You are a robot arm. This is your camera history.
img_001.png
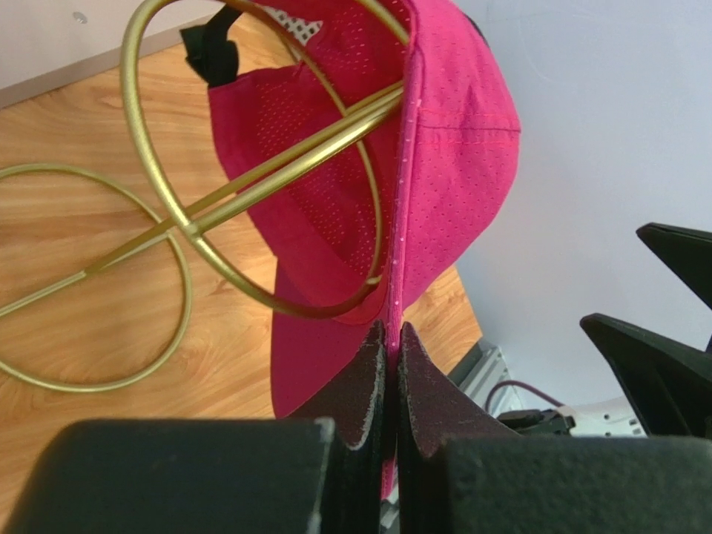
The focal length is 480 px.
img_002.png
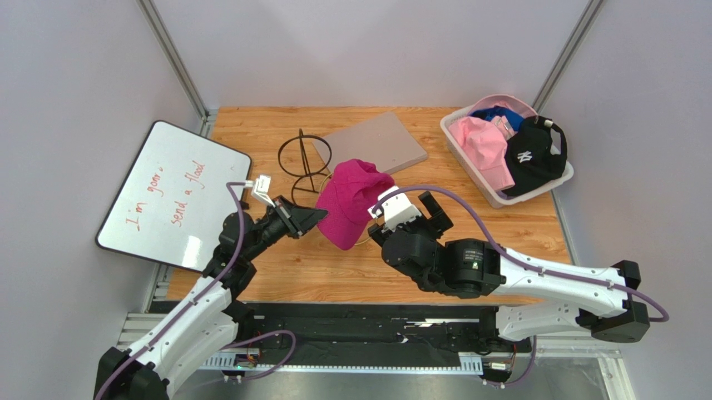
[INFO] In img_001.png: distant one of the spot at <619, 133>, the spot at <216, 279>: spot at <619, 133>
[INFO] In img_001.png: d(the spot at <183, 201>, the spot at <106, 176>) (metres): 0.060
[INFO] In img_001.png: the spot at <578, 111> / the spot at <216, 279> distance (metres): 0.624
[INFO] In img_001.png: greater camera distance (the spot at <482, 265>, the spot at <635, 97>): spot at <482, 265>
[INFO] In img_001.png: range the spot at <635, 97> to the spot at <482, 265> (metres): 0.355
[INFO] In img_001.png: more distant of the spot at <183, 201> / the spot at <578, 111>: spot at <578, 111>
